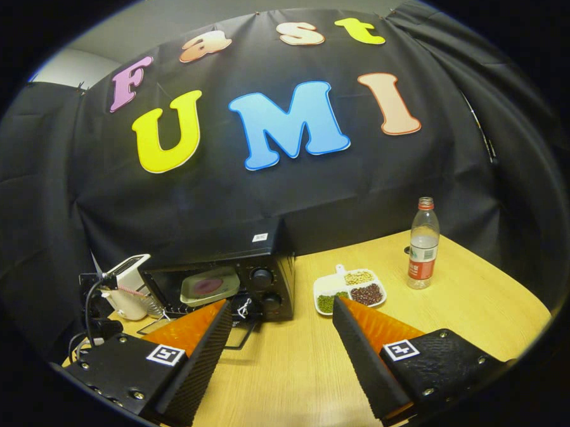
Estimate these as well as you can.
### Camera-to-pixel (231, 102) range? Measure in meters.
~0.553 metres.

### Please report the distance between the lens and pixel (170, 113). Measure in meters.
~0.564 metres.

### Taking depth into account, what's the distance between pixel (170, 113) and pixel (243, 113)? Measure in meters.
~0.286 metres.

